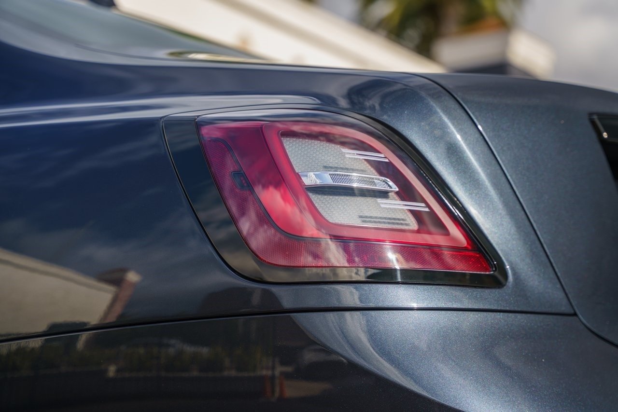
Prompt: Please compute the straight-line distance between pixel column 161, row 339 and the red tail light lens @ column 333, row 198. Use cm.
Response: Roughly 21.5cm in a straight line.

Prompt: Estimate how far the light grey honeycomb mesh @ column 339, row 199 lies from the black trim surround @ column 274, row 273 in the physical scene. Use cm.
Response: About 10.0cm, straight-line.

Prompt: Pixel column 420, row 203 is how far from the camera? Use cm.
Response: Depth: 87.7cm.

